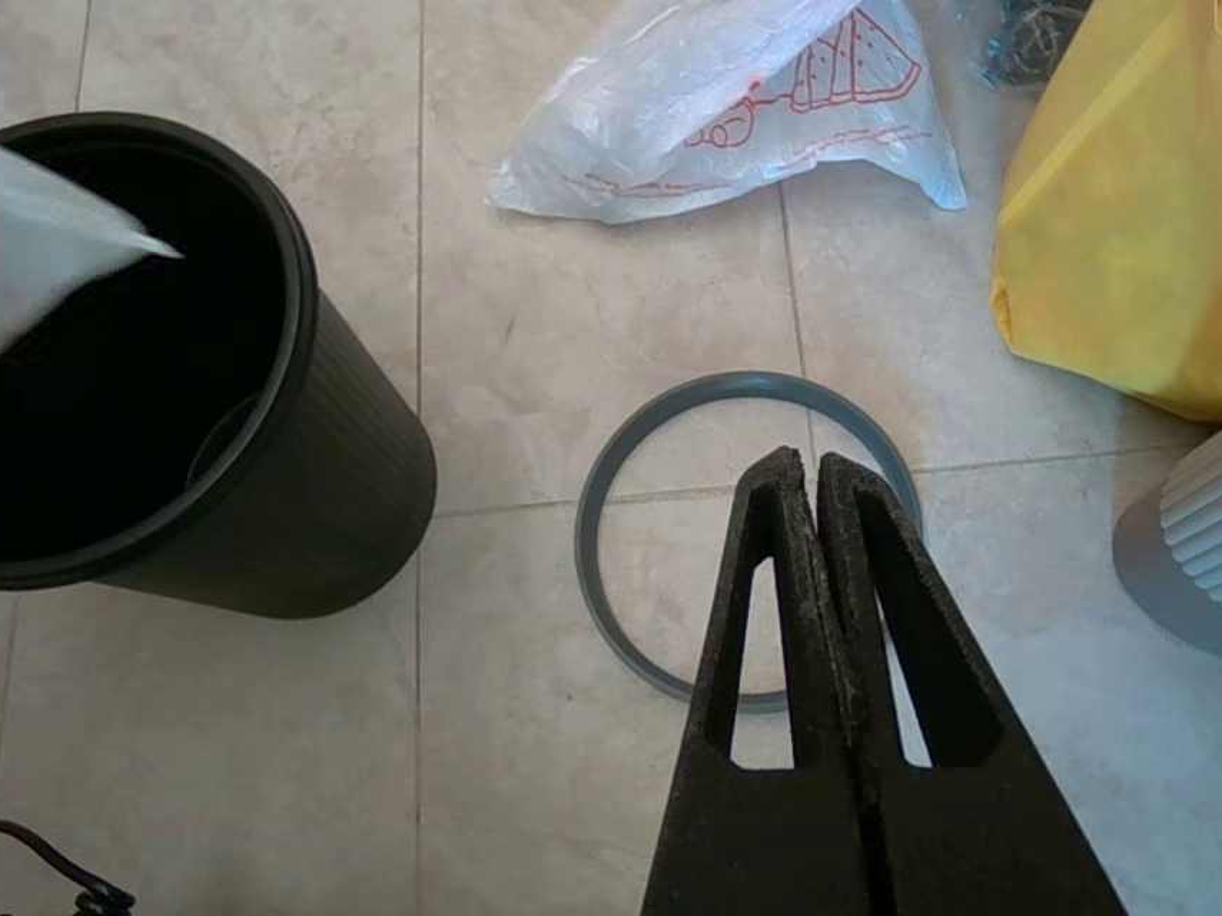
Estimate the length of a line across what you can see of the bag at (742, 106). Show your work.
Real size: about 31.5 cm
Edges: (529, 115), (935, 98)
Size in the image = sqrt((935 - 529)^2 + (115 - 98)^2) = 406 px
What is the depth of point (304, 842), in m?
0.635
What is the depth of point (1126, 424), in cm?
69.9
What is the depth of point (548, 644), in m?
0.665
